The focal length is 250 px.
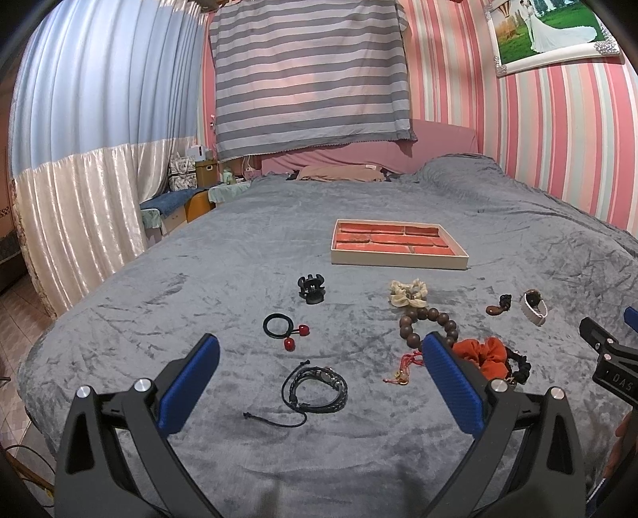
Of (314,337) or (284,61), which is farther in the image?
(284,61)

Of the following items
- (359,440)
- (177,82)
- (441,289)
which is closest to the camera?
(359,440)

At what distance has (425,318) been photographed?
0.365 meters

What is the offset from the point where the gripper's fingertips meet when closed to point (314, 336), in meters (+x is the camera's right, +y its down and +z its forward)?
(-0.008, 0.074, 0.219)

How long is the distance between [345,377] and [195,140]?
8.699 feet

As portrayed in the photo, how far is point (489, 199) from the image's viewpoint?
0.892 metres

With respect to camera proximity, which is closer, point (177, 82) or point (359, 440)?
point (359, 440)

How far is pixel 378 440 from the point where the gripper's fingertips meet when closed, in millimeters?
165

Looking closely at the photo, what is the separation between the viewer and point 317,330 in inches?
14.10

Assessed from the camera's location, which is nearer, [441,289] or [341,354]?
[341,354]

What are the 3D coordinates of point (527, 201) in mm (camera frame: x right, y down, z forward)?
(837, -241, 708)

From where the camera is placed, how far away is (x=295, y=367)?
296 mm

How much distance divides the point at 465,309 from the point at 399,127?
1.824 m

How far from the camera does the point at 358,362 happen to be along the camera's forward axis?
0.301m

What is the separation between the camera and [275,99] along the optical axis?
1753mm

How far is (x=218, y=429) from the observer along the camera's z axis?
8.06 inches

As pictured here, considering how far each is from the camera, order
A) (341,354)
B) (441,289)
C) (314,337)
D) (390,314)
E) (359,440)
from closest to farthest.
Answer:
(359,440), (341,354), (314,337), (390,314), (441,289)

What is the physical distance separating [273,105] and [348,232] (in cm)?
169.6

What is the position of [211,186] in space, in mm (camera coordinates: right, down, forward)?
(-1020, -704, 2078)

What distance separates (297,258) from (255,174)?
1.787 meters

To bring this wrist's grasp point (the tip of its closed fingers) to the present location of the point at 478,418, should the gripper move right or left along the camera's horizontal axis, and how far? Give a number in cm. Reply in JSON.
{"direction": "right", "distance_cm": 5.0}

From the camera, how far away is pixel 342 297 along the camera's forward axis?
0.433 m

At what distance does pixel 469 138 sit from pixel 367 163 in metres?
1.037

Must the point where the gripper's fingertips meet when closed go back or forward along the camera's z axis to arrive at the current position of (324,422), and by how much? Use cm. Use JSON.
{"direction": "forward", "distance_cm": 8.7}

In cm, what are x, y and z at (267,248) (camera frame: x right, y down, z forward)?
(-14.1, -3.4, 64.8)

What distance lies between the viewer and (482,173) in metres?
1.405

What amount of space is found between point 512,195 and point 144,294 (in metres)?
1.368
